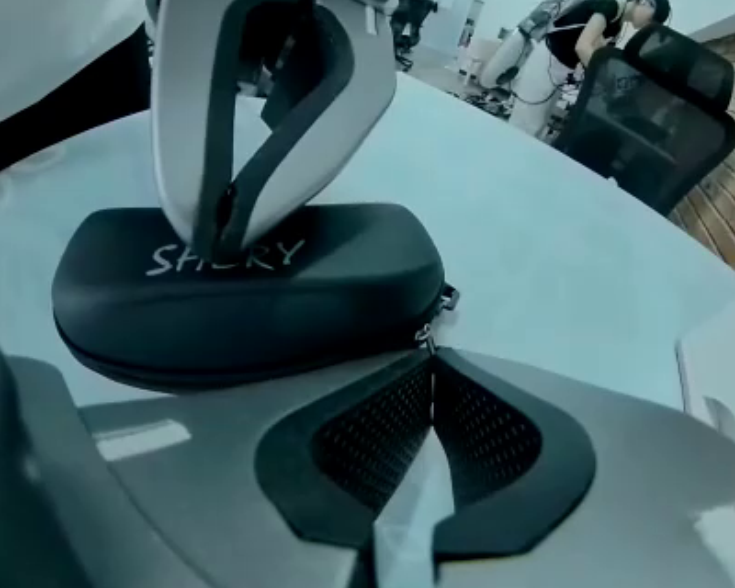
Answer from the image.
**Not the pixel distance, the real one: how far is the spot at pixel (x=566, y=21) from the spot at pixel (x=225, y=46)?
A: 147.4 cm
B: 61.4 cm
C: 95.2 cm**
A

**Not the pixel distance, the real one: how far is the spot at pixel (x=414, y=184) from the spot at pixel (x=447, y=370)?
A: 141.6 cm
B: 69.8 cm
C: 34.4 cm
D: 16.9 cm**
D

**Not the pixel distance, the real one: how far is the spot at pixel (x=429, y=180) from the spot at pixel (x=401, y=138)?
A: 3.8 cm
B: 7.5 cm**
B

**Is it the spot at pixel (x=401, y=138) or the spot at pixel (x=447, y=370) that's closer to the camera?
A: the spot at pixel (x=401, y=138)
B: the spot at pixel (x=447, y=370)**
B

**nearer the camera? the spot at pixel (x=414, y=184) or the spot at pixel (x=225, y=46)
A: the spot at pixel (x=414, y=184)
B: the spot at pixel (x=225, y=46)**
B

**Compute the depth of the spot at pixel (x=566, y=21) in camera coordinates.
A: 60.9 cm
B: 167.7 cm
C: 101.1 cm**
A

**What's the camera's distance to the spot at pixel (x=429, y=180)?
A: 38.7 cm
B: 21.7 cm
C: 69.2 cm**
B

